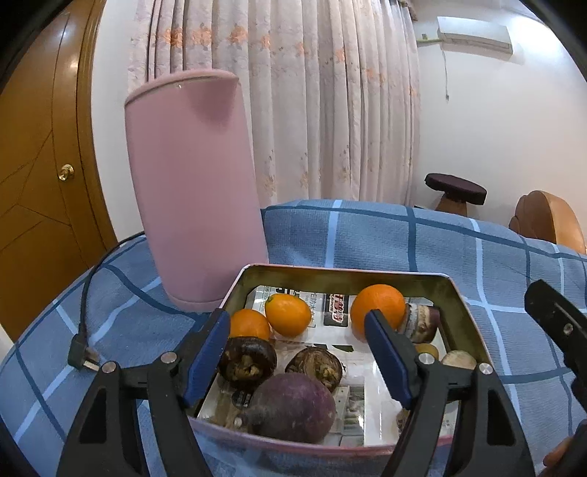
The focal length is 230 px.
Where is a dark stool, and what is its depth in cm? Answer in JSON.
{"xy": [459, 191], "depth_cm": 148.9}
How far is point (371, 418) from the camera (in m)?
0.120
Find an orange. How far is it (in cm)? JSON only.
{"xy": [288, 313], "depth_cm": 17.4}
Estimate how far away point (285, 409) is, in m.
0.092
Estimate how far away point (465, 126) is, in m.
1.556
